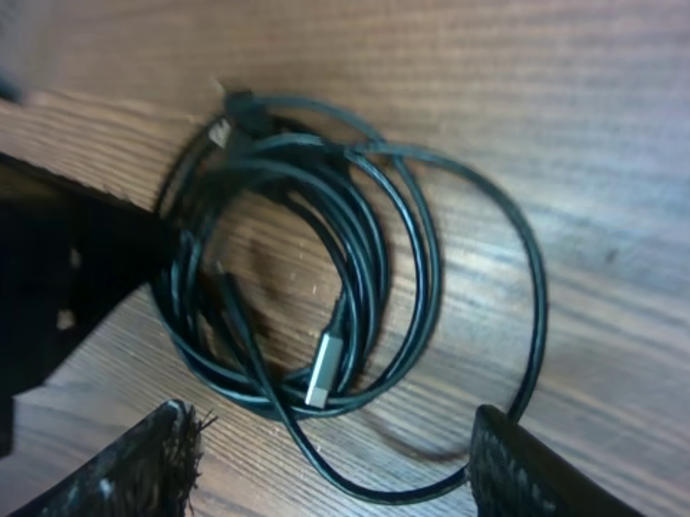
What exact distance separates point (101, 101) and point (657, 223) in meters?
0.29

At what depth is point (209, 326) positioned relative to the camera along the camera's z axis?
8.85 inches

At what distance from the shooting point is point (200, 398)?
0.765 feet

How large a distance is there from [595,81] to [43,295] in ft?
0.62

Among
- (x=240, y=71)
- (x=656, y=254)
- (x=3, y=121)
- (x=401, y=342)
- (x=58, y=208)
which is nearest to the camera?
(x=58, y=208)

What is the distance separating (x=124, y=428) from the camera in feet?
0.83

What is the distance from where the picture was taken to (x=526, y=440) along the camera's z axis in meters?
0.08

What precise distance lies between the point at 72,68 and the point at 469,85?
25.4 cm

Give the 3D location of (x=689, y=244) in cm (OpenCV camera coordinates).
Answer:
(11.4, -0.5, 15.4)

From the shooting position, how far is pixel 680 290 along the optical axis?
0.505 feet

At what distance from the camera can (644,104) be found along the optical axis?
162 mm

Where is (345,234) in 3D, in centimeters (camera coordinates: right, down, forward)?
(0.0, -1.0, 19.9)

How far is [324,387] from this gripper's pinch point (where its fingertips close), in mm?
100

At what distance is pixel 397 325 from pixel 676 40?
0.464 feet

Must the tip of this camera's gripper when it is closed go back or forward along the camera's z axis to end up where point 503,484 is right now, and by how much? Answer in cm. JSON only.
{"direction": "back", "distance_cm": 1.7}

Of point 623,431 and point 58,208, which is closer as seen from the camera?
point 58,208

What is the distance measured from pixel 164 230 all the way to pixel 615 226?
173mm

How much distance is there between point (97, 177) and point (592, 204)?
0.26 meters

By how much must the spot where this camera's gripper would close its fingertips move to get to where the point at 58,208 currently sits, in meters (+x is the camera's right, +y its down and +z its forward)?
(-0.071, -0.047, 0.021)

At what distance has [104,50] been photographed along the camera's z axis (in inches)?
11.12

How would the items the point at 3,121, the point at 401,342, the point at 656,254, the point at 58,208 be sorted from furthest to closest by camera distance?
the point at 3,121
the point at 401,342
the point at 656,254
the point at 58,208

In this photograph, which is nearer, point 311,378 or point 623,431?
point 623,431

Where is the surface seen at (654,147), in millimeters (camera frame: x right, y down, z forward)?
(106, -38, 160)

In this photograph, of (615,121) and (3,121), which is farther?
(3,121)

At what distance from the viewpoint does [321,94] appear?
216 mm

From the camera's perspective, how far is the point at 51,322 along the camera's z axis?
0.403 ft

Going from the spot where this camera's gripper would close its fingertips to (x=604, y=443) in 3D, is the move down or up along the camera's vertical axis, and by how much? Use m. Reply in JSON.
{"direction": "down", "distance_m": 0.029}
